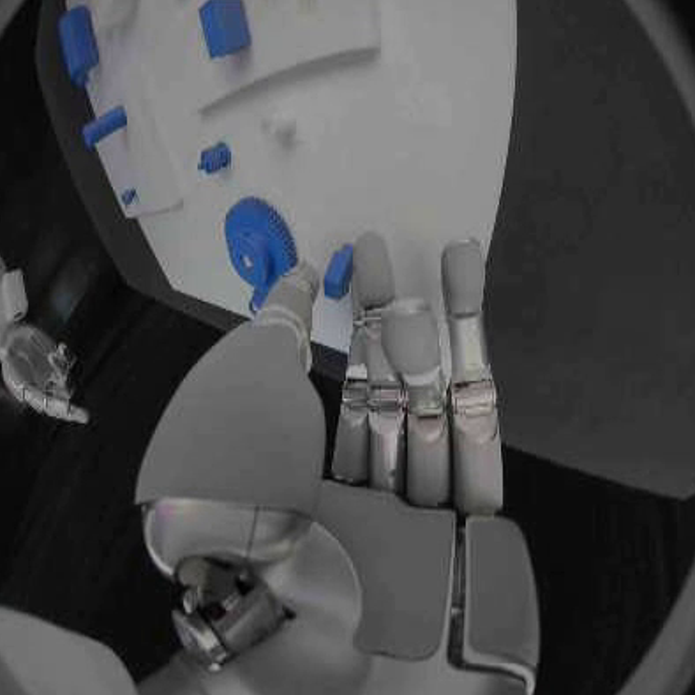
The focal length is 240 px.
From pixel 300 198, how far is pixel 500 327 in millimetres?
132

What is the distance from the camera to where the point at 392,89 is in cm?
7.5

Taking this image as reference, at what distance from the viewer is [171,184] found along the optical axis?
0.147 meters

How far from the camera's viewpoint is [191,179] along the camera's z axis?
0.140m

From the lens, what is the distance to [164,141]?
12.3 centimetres

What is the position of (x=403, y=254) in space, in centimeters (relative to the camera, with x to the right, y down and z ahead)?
(3.0, -4.0, 12.4)

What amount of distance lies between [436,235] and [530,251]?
0.049 m

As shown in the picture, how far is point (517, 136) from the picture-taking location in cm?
6.8

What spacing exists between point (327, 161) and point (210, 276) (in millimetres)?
156

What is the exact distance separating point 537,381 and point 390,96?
15.9 centimetres

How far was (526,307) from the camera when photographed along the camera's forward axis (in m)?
0.113

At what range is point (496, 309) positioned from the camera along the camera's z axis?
0.126m

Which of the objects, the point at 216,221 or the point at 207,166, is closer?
the point at 207,166

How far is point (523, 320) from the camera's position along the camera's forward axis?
118 millimetres

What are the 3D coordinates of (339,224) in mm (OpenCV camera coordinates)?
(-4, -55, 128)

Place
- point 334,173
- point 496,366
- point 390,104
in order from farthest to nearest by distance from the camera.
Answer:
point 496,366, point 334,173, point 390,104

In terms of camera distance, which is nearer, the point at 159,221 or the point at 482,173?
the point at 482,173

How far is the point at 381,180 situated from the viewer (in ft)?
0.338

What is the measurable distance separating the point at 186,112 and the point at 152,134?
0.182ft

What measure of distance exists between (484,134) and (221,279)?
215mm

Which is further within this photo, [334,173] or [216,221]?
[216,221]

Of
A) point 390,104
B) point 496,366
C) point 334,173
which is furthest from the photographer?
point 496,366

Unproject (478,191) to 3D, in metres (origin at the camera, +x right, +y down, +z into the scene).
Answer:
(0.058, -0.054, 0.088)
